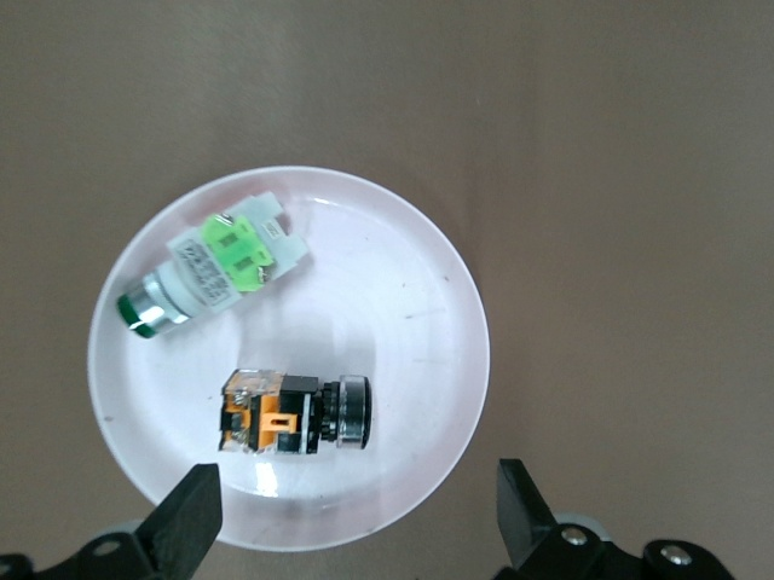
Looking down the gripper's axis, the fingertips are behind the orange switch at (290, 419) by 4.1 cm.
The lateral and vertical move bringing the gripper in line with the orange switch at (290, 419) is 3.3 cm to the left and 0.4 cm up.
